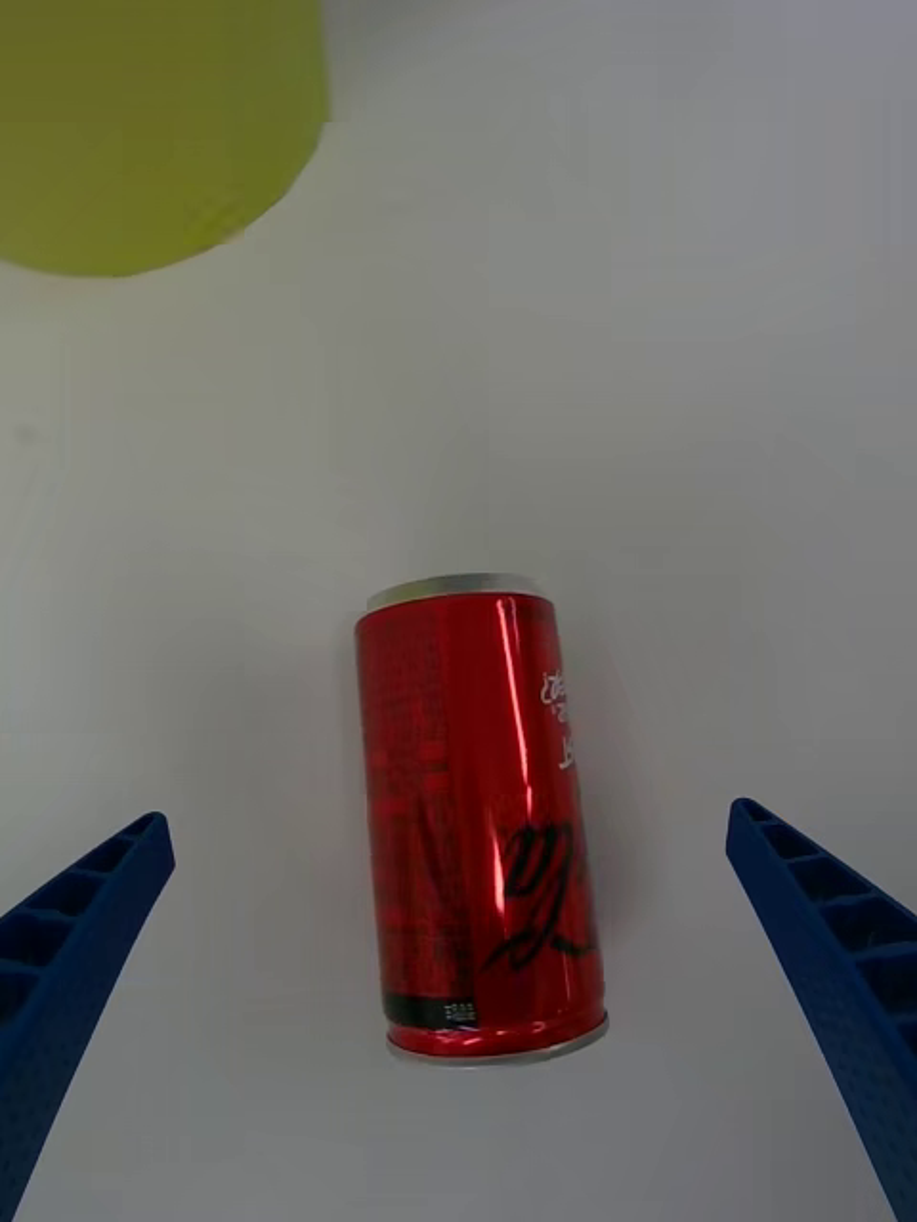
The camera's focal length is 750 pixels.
1. Does the can fit in 69 mm of space side to side? Yes or no?
yes
2. Determine the length of the can. Measure in mm.
Approximately 104 mm.
3. At what distance from the camera does the light green bin appear, in mm?
206 mm, roughly.
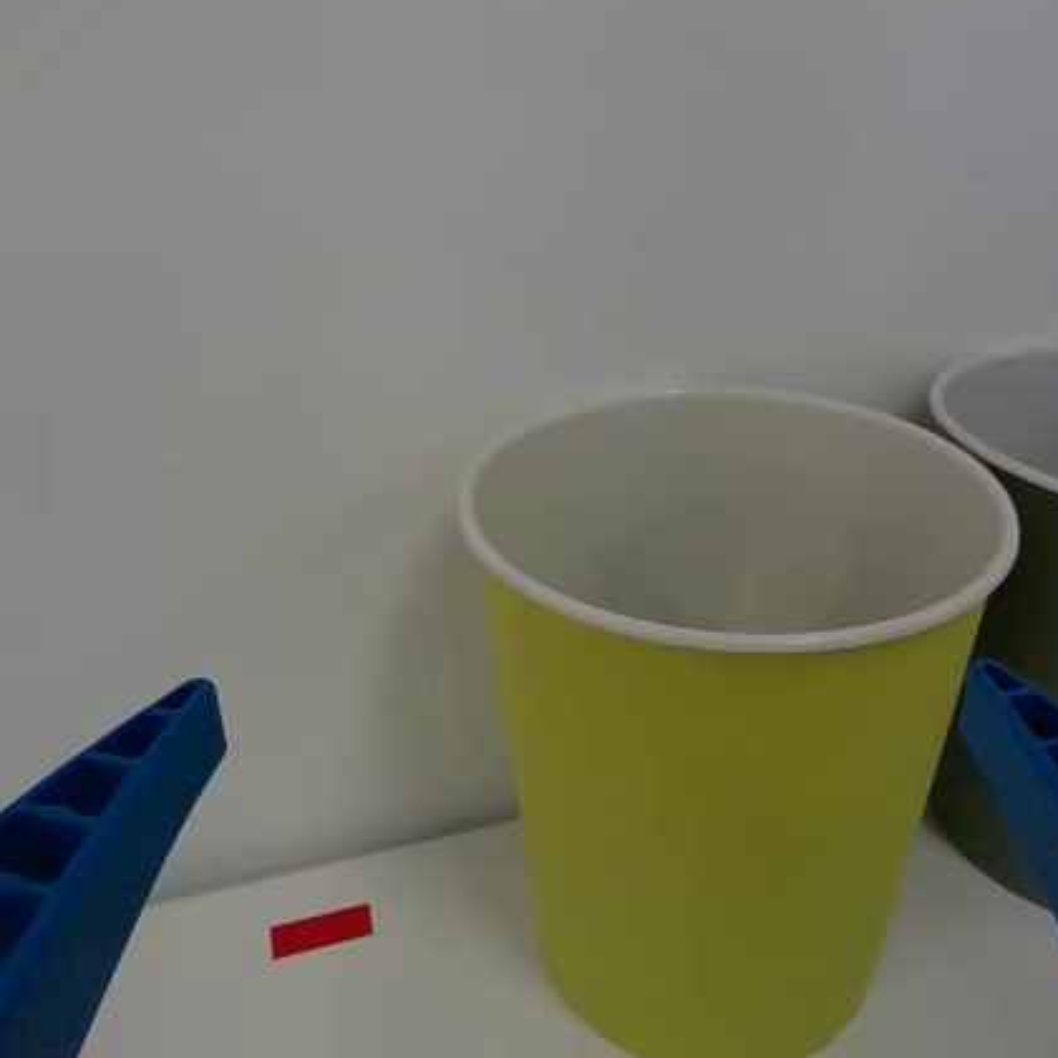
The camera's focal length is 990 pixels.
4. Does the green bin fit in 70 mm of space side to side? Yes or no?
no
5. Determine the length of the green bin. Measure in mm.
Approximately 282 mm.
6. At what distance from the camera does the green bin appear, in mm?
302 mm, roughly.
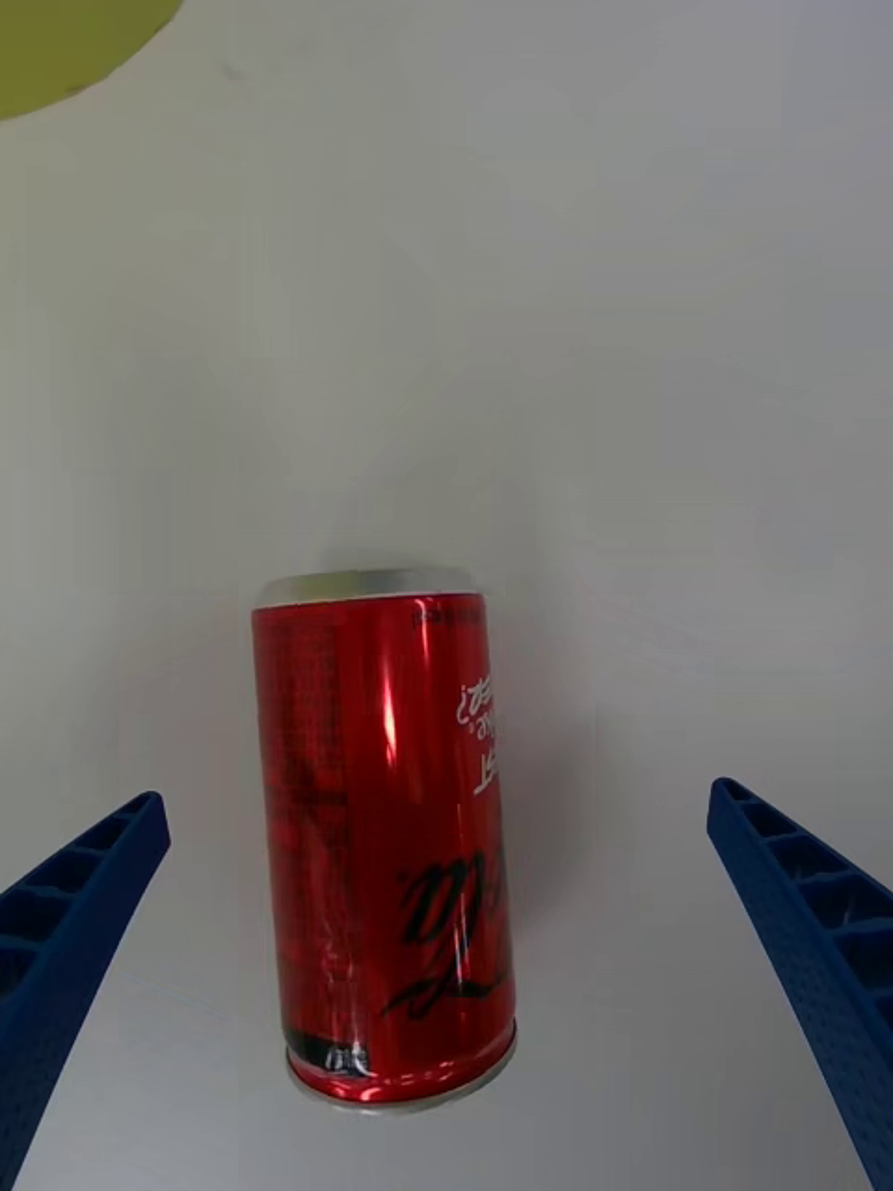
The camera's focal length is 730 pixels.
7. Does the small red can fit in 25 mm of space side to side? Yes or no?
no
8. Determine the length of the small red can. Measure in mm.
Approximately 104 mm.
9. At what distance from the camera does the small red can appear, in mm?
142 mm, roughly.
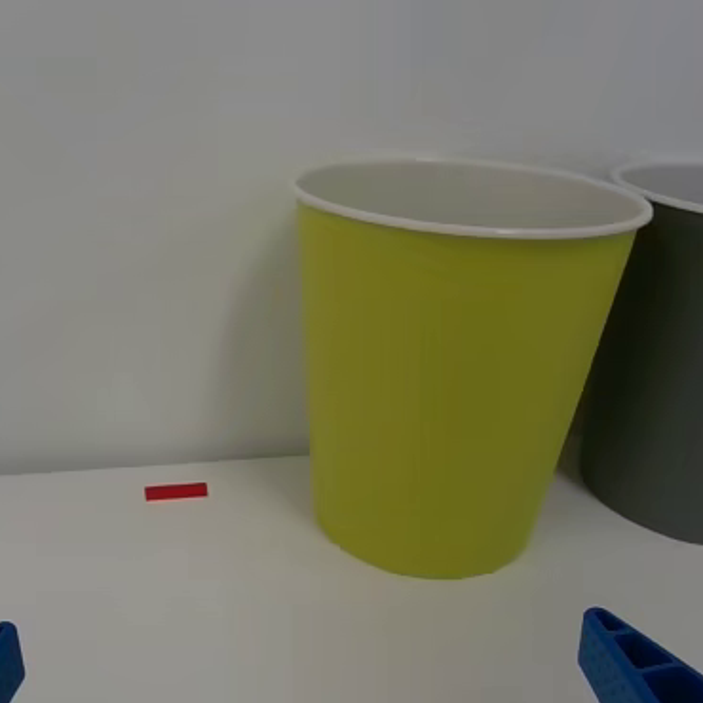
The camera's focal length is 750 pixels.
10. At what distance from the camera does the gray bin at pixel (702, 367) appear, in mm?
460 mm, roughly.
